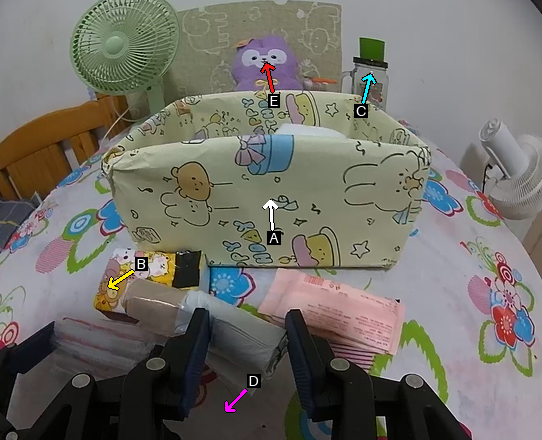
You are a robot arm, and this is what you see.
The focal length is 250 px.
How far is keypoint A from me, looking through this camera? 0.138 metres
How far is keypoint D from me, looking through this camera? 0.103 metres
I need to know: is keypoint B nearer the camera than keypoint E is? yes
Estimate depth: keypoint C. 0.407 metres
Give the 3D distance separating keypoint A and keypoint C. 0.433 metres
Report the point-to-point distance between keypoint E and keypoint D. 0.528 metres
